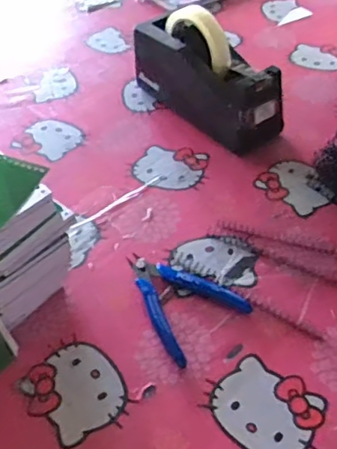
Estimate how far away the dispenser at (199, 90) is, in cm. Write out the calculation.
Opposite edges: (140, 23), (279, 136)
Actual size parallel to the image plane ≈ 21.6 cm
Apparent size = √((279 − 140)² + (136 − 23)²) = 179 px
Focal length ≈ 560 px
Depth = focal length × actual size ÷ apparent size = 560 × 21.6 ÷ 179 = 67.6 cm
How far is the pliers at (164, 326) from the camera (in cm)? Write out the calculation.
Opposite edges: (132, 263), (251, 312)
Actual size parallel to the image plane ≈ 11.8 cm
Apparent size = √((251 − 132)² + (312 − 263)²) = 129 px
Depth = focal length × actual size ÷ apparent size = 560 × 11.8 ÷ 129 = 51.2 cm
